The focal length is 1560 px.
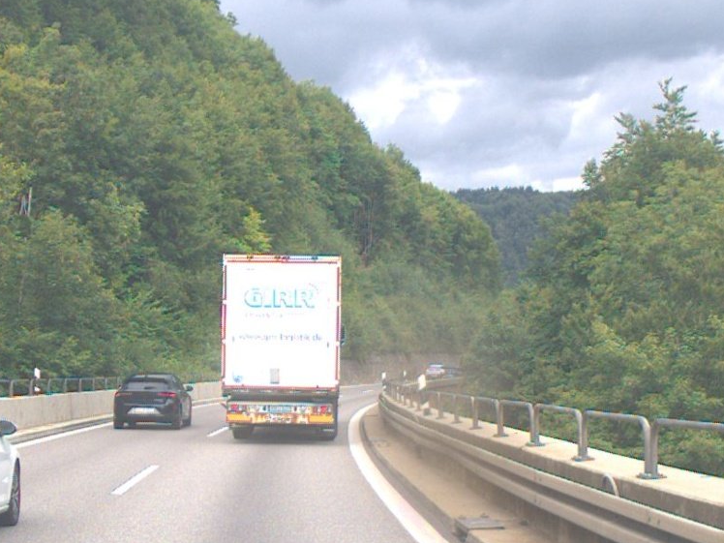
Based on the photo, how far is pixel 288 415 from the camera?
33.0 metres

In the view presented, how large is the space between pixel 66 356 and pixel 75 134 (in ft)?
37.3

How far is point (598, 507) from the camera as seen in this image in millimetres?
11846

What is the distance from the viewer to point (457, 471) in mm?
21810

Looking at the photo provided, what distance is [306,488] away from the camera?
21.0m

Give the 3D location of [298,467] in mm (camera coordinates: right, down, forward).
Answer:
(-1038, 3042, 25327)

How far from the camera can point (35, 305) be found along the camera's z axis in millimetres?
56038

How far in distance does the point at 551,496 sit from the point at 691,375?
40.7 metres

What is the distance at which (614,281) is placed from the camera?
241ft

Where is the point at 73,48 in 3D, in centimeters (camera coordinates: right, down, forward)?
(-1439, -1057, 7788)

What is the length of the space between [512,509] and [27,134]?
47811mm

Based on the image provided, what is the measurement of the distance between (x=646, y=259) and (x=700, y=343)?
17909 mm

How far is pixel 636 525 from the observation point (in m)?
10.6

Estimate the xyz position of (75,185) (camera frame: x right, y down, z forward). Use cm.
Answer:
(-1116, -320, 6047)

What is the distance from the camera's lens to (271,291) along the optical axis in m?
32.9

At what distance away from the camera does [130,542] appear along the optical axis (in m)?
14.0
